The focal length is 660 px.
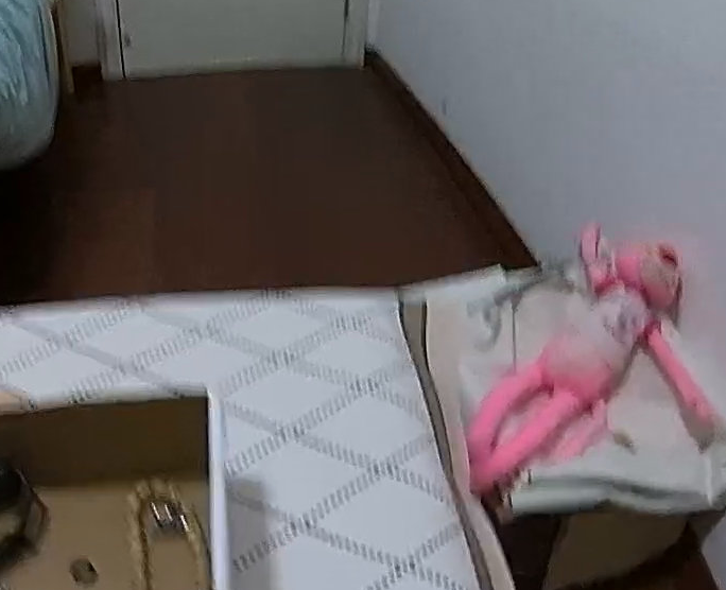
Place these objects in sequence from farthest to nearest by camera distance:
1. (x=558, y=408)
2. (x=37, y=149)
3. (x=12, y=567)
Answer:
1. (x=37, y=149)
2. (x=558, y=408)
3. (x=12, y=567)

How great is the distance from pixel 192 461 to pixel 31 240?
114.8 cm

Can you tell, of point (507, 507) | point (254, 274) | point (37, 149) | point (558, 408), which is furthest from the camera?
point (37, 149)

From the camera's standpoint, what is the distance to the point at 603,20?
907 millimetres

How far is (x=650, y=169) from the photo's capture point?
848 millimetres

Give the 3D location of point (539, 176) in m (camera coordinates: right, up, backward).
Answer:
(0.328, 0.228, -1.187)

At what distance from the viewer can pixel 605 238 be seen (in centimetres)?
98.2

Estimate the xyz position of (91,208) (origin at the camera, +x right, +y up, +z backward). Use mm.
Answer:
(-607, 215, -1403)

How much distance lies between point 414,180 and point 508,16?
20.05 inches

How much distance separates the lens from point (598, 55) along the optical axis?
36.80 inches

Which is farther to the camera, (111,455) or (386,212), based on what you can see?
(386,212)

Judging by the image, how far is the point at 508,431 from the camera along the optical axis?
28.45 inches

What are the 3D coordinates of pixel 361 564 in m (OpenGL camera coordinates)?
(0.001, -0.142, -0.328)

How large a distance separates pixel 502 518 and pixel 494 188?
903 millimetres

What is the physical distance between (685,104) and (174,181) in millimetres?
1144

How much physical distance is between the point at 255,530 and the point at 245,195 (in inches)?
47.98

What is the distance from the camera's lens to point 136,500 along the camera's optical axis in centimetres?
33.5

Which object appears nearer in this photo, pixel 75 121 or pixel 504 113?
pixel 504 113

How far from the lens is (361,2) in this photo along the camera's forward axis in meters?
2.139

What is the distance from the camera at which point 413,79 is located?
1.888 meters

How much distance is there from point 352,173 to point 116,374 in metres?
1.249

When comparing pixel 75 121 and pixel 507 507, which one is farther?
pixel 75 121

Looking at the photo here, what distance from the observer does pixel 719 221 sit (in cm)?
72.1
